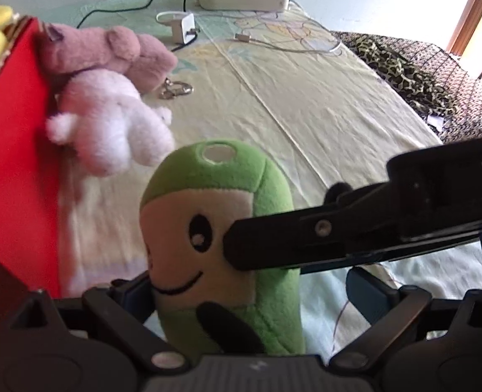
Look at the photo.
Give me the depth of the red box at (14, 117). Give it in mm.
146 mm
Range to the white plush at (109, 125)? Give it in mm.
193 mm
The green plush toy at (218, 209) and the camouflage cloth at (398, 70): distance? Give it in mm.
679 mm
How far back from the lens is the green plush toy at (218, 209)? Give it in mm.
113 mm
What is the distance between the camera and the white charger at (182, 27)? Give it in mm.
372 mm
